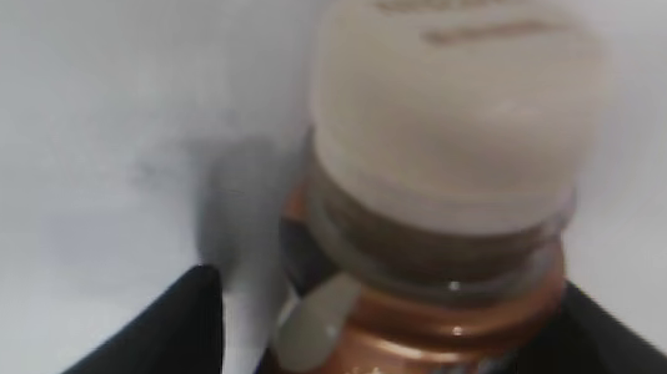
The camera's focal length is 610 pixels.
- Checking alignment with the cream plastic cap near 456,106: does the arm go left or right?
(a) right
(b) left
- (a) right
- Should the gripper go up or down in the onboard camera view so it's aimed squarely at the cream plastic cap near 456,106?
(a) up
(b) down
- (a) up
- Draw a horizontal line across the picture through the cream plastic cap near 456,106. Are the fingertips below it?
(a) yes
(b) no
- (a) yes
